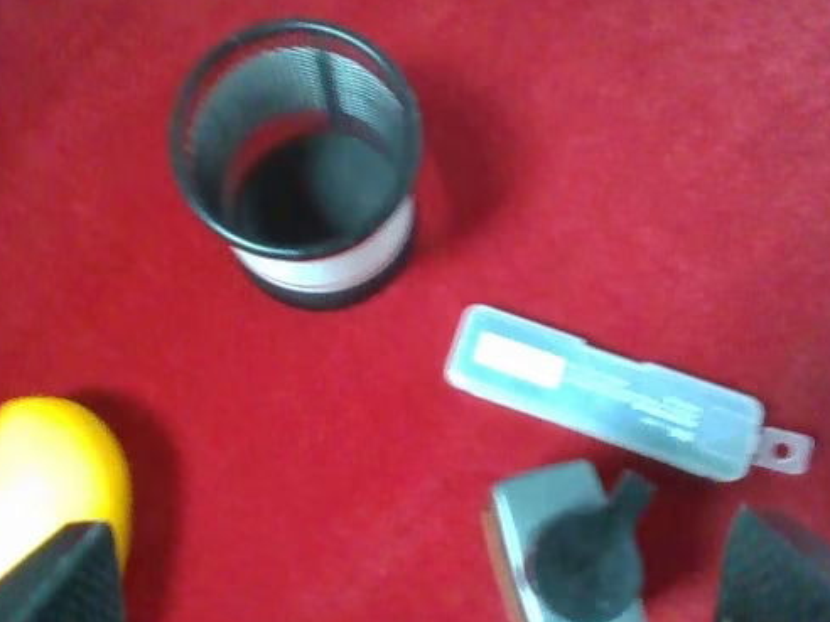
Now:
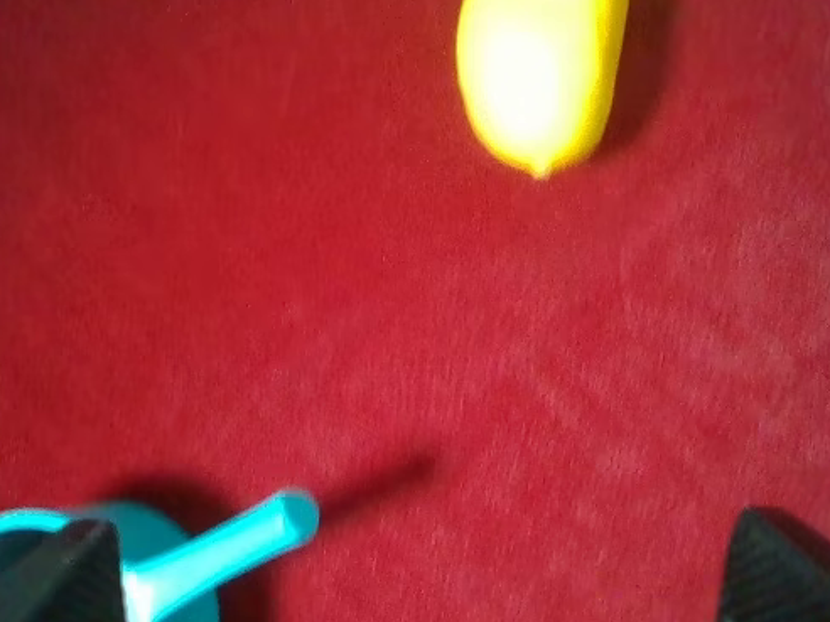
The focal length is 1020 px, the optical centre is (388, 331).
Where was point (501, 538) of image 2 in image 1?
out of view
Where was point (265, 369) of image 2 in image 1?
out of view
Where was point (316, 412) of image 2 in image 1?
out of view
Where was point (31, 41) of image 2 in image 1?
out of view
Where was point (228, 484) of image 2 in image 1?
out of view
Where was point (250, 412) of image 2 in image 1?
out of view
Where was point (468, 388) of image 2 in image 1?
out of view
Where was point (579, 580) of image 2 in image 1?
out of view
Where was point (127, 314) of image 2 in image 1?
out of view
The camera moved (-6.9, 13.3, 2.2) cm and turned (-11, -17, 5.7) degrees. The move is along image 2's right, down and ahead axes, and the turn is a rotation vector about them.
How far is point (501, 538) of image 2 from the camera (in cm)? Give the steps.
Same point in image 1: out of view, so can't triangulate
Depth by eye ≈ 32.8 cm
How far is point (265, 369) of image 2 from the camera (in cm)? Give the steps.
Same point in image 1: out of view, so can't triangulate
Depth by eye ≈ 36.1 cm
